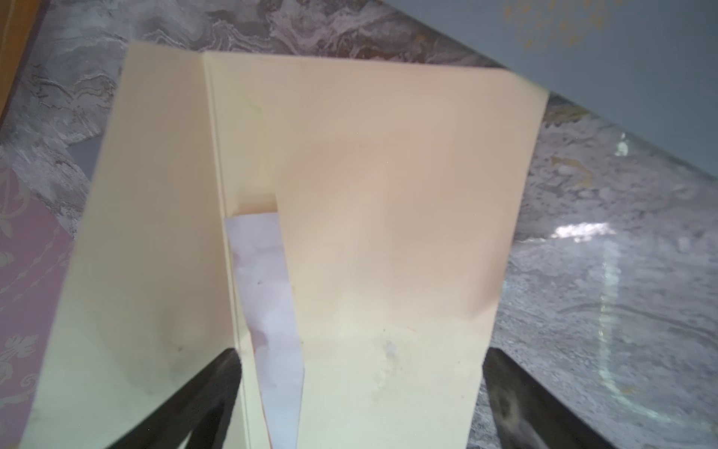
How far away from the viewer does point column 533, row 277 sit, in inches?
4.5 inches.

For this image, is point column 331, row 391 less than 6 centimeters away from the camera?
No.

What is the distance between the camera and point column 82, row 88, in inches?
7.4 inches.

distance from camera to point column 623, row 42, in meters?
0.070 meters.

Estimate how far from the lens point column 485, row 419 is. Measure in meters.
0.179 meters.

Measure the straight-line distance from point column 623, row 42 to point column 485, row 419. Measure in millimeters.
210 millimeters.

